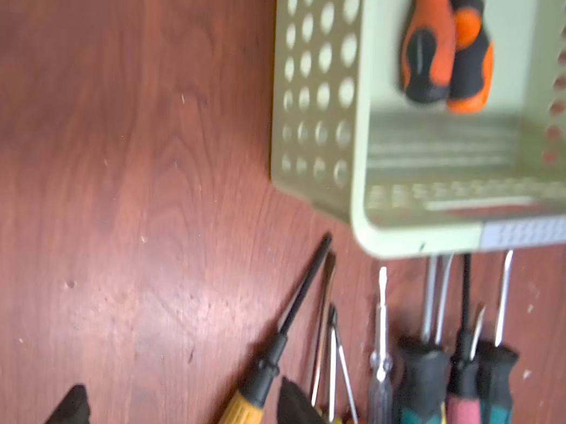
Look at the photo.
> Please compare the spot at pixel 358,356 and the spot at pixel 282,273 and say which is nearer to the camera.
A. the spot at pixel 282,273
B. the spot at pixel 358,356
A
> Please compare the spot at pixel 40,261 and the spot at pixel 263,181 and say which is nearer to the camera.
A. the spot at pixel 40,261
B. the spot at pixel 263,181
A
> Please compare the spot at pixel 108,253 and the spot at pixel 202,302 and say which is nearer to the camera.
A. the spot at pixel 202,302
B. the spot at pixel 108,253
B
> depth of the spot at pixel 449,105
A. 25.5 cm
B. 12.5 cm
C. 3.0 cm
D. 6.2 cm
A
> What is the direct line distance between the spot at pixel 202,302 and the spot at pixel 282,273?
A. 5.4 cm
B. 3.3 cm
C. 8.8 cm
A
